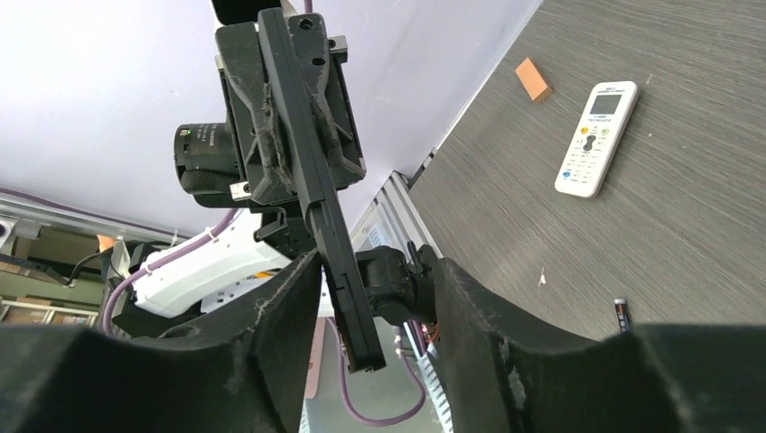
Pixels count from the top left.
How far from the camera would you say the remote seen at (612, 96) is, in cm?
42.0cm
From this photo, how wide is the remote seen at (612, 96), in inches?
1.9in
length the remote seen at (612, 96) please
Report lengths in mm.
131mm
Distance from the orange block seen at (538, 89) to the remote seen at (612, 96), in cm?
11.7cm
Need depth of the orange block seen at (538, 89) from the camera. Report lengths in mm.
521mm
